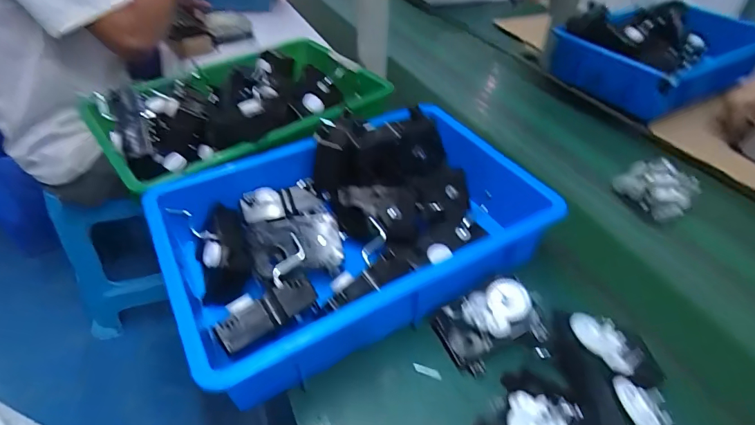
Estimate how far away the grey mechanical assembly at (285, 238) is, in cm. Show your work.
Opposite edges: (258, 188), (276, 284)
True size: about 11.4 cm
Size in pixels = sqrt((276 - 258)^2 + (284 - 188)^2) = 98 px
Focal length: about 420 px
Depth = focal length * true size / size in pixels = 420 * 11.4 / 98 = 48.9 cm
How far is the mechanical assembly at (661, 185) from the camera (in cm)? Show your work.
Opposite edges: (630, 165), (689, 208)
True size: about 10.8 cm
Size in pixels = sqrt((689 - 630)^2 + (208 - 165)^2) = 73 px
Depth = focal length * true size / size in pixels = 420 * 10.8 / 73 = 62.1 cm
